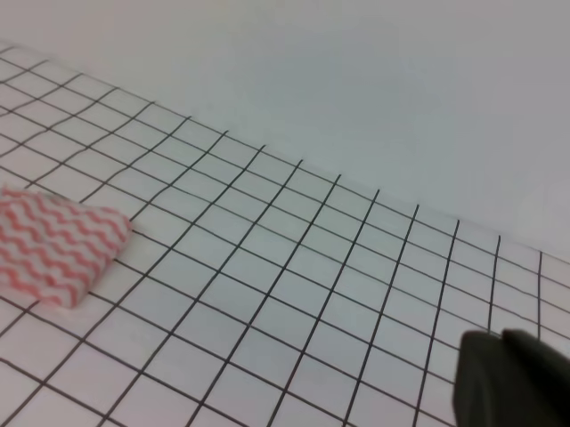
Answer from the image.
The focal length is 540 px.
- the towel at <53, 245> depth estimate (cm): 42
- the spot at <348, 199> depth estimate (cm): 58
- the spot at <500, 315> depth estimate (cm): 51
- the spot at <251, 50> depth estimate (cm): 56
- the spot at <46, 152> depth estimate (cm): 51
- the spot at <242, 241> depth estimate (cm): 49
